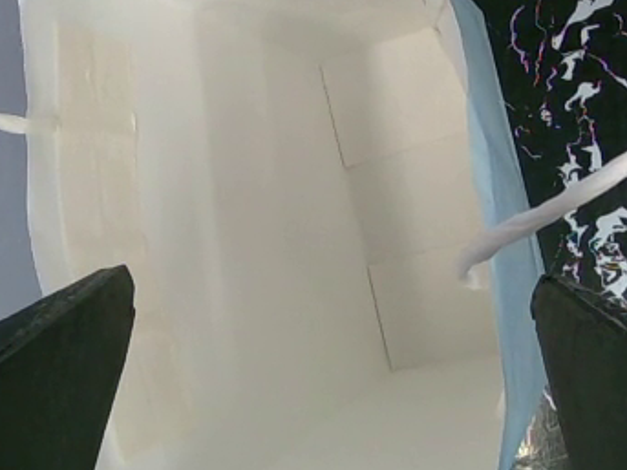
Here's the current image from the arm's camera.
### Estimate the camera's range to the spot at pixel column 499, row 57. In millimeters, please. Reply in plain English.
From the viewpoint of this photo, the spot at pixel column 499, row 57 is 428 mm away.

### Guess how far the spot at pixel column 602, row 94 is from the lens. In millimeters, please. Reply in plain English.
The range from the camera to the spot at pixel column 602, row 94 is 407 mm.

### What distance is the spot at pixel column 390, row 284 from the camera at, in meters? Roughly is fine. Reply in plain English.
From the viewpoint of this photo, the spot at pixel column 390, row 284 is 0.46 m away.

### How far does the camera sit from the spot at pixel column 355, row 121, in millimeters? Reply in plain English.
Along the camera's viewing axis, the spot at pixel column 355, row 121 is 465 mm out.

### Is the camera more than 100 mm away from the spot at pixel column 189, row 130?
yes

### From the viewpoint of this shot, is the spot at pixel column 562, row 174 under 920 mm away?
yes

